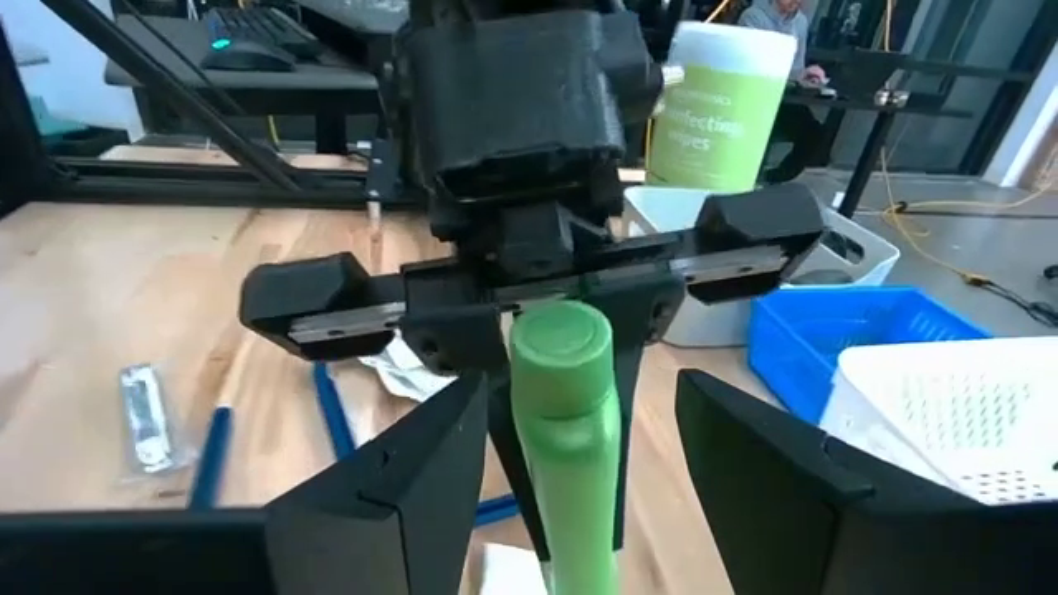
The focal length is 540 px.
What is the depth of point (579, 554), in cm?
13.6
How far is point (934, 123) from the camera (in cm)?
390.1
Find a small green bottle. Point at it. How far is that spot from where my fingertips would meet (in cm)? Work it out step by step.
Where the fingertips would meet: at (591, 388), depth ≈ 10.9 cm
Small green bottle: at (564, 387), depth ≈ 10.5 cm
Forward = object depth - fingertip depth = 10.5 - 10.9 = -0.4 cm
Right of the fingertips ≈ -0.6 cm
Down from the fingertips ≈ -0.1 cm
Distance = √(forward² + right² + down²) = √((-0.4)² + (-0.6)² + (-0.1)²) = 0.7 cm
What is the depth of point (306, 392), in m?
0.320
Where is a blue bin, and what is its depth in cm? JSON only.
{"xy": [810, 323], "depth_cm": 40.1}
